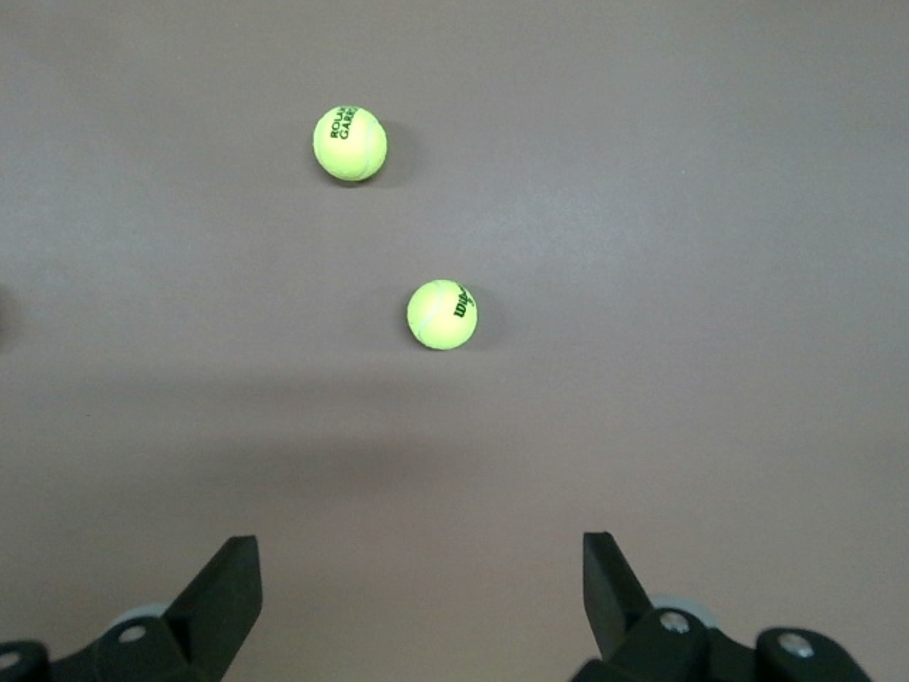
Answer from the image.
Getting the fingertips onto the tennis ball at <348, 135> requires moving 84 mm to the left, 207 mm up and 359 mm forward.
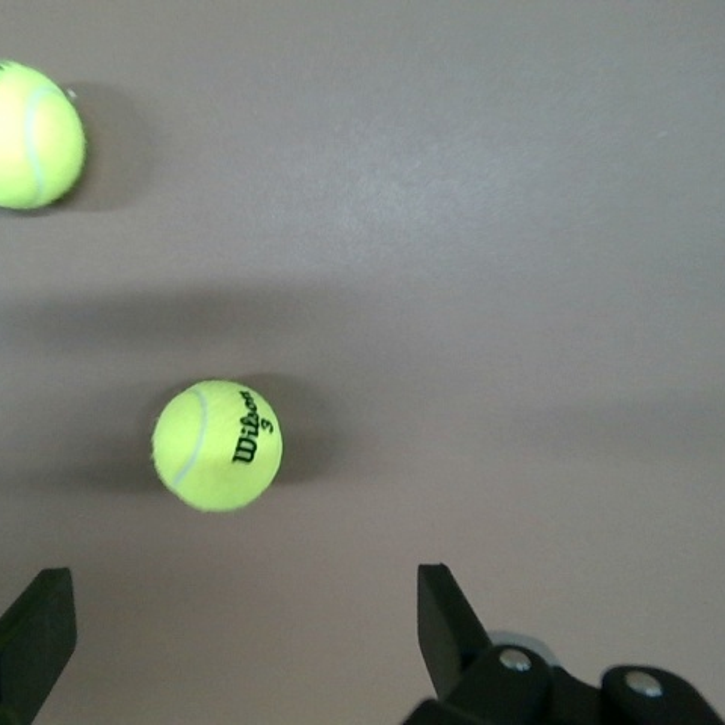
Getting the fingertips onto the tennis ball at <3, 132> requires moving 113 mm to the left, 151 mm up and 113 mm forward.
